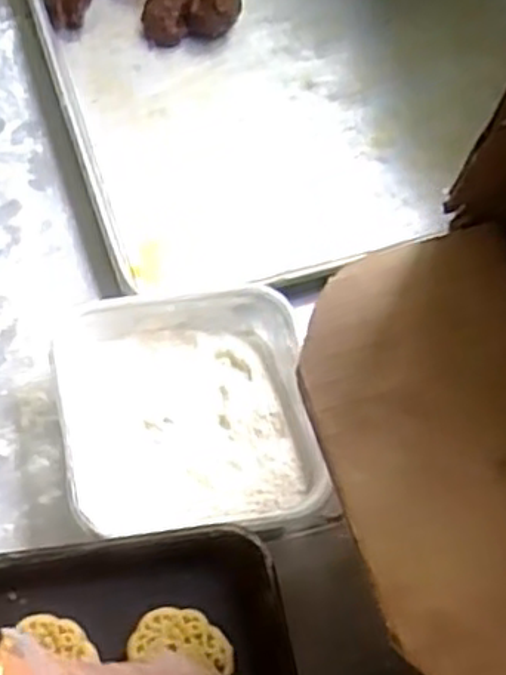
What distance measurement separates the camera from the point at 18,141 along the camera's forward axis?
667mm

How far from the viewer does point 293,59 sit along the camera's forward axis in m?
0.73

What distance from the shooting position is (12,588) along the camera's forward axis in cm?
46.7

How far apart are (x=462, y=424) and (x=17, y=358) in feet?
1.30

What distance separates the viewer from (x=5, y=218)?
641 mm

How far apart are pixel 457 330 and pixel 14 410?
1.241 ft

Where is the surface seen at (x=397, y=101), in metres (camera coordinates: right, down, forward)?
(0.112, -0.186, 0.728)

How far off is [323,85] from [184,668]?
19.51 inches

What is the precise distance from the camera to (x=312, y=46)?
0.73 meters

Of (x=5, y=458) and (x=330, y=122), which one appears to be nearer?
(x=5, y=458)

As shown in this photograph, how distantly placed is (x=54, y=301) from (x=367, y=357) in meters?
0.39

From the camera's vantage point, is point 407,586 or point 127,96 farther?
point 127,96

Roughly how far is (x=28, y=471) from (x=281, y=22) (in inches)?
16.45

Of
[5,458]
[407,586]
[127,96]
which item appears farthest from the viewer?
[127,96]

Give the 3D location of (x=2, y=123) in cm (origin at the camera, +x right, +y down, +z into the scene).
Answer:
(-19.7, -16.7, 67.5)

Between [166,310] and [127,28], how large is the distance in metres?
0.28

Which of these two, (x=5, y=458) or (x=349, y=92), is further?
(x=349, y=92)

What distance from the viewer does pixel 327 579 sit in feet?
1.80

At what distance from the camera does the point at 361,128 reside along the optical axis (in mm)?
713

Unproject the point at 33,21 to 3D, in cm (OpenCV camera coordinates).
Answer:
(-18.2, -26.0, 71.9)

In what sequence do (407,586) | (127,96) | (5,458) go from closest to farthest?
1. (407,586)
2. (5,458)
3. (127,96)

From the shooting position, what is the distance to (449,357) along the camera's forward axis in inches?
10.64

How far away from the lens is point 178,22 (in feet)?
2.34
